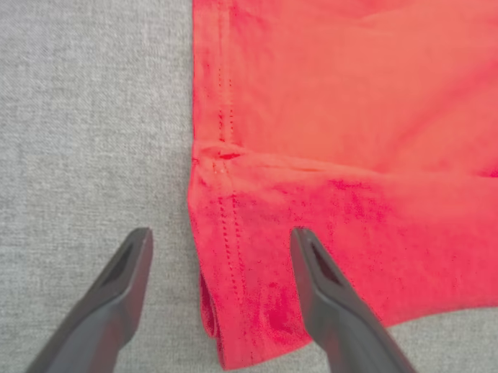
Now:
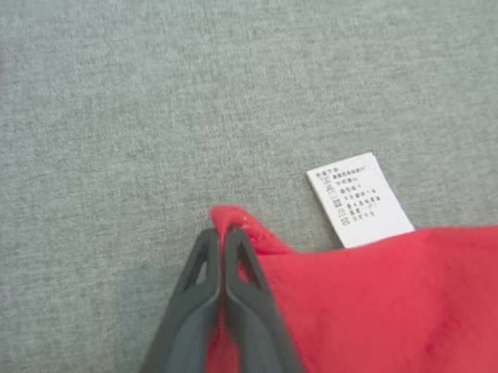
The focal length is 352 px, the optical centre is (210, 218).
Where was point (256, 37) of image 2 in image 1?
out of view
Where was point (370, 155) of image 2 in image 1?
out of view
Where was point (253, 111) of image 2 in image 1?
out of view
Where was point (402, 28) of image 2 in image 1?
out of view
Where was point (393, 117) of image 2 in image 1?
out of view
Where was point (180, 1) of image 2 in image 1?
out of view
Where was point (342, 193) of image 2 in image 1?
out of view
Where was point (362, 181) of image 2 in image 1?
out of view
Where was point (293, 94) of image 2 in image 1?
out of view
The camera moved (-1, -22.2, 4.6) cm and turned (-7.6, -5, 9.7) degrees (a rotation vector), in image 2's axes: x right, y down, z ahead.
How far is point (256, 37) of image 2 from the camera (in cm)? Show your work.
In image 1: out of view, so can't triangulate
Depth by eye: about 13.5 cm
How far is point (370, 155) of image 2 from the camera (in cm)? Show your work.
In image 1: out of view, so can't triangulate
Depth by eye: about 12.5 cm
